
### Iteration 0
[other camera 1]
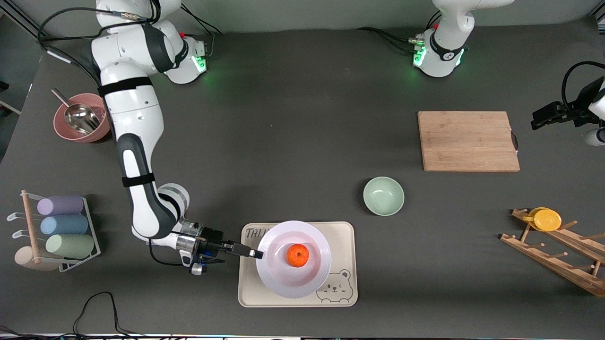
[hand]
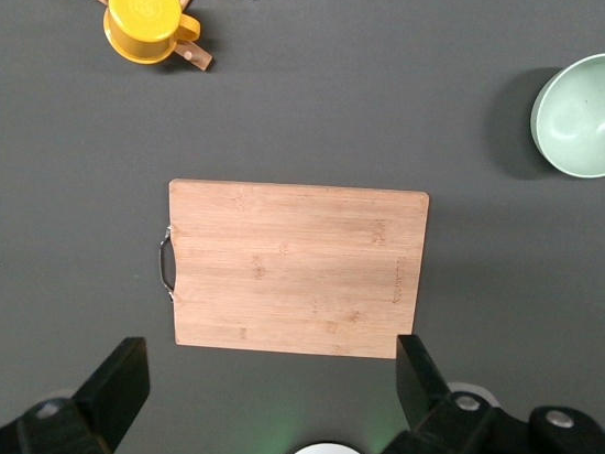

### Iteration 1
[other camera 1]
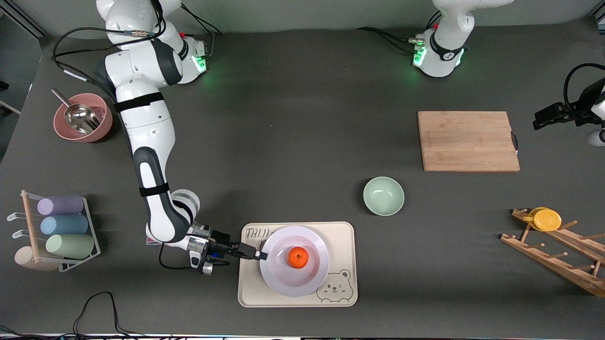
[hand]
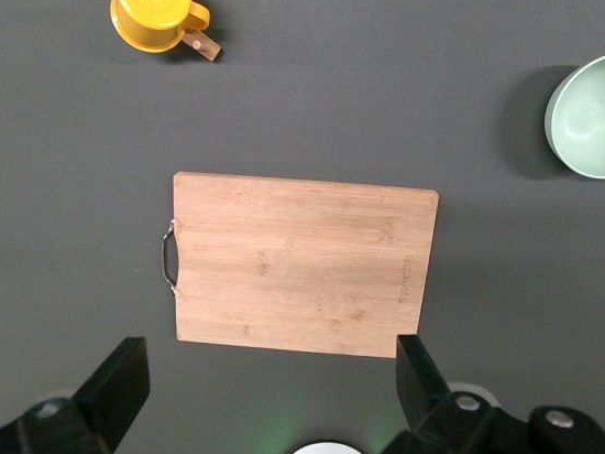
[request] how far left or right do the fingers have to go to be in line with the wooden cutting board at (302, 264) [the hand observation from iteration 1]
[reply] 1.3 centimeters right.
